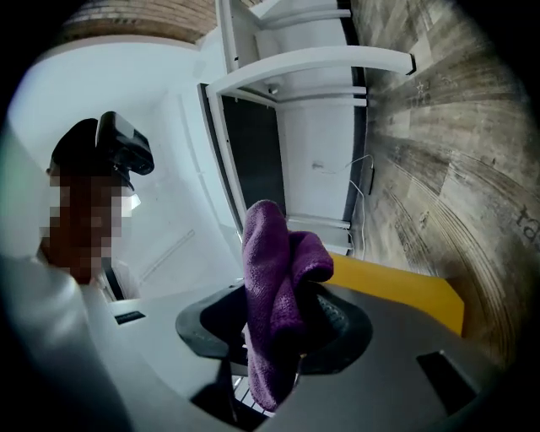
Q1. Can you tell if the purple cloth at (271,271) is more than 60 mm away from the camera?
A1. Yes

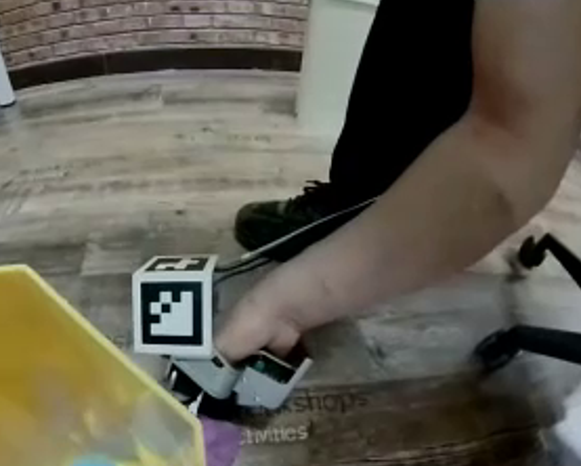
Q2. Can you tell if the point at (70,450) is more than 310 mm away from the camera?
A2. No

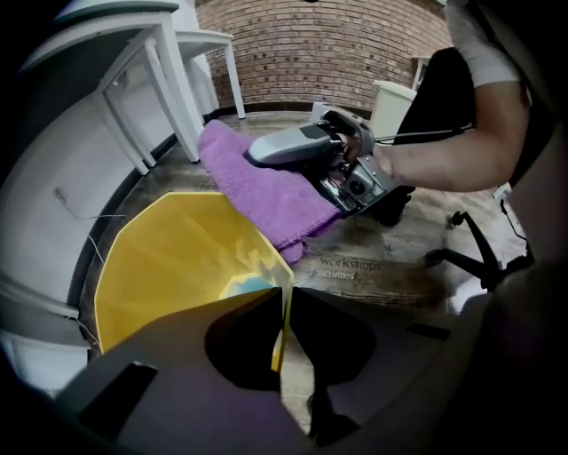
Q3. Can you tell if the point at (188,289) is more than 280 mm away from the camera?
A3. No

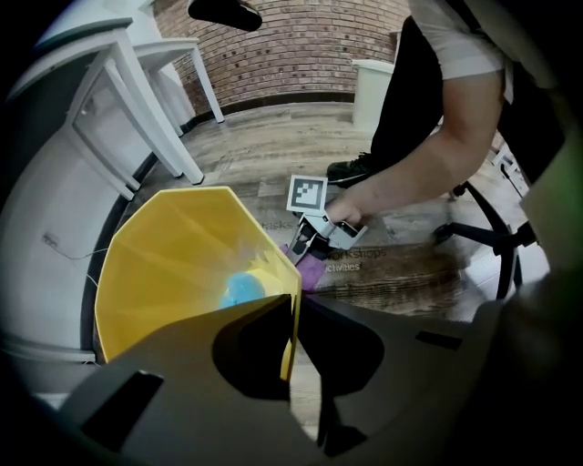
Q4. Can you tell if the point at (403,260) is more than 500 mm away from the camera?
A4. No

